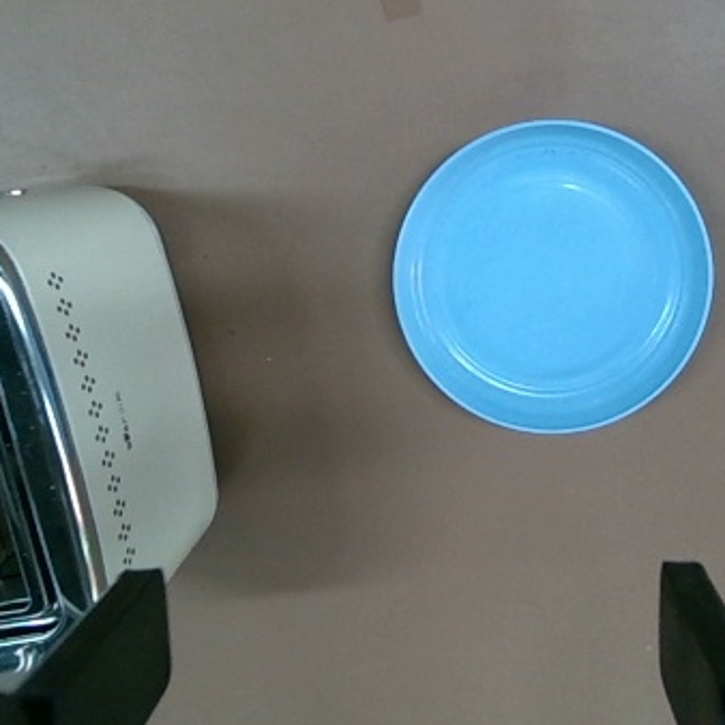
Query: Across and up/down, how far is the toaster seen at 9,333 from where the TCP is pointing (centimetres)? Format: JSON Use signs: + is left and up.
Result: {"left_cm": 19.7, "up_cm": 1.5}
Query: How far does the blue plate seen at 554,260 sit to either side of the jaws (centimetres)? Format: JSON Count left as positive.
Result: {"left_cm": -6.2}
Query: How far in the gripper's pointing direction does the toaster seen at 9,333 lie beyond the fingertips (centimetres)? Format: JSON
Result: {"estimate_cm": 20.6}
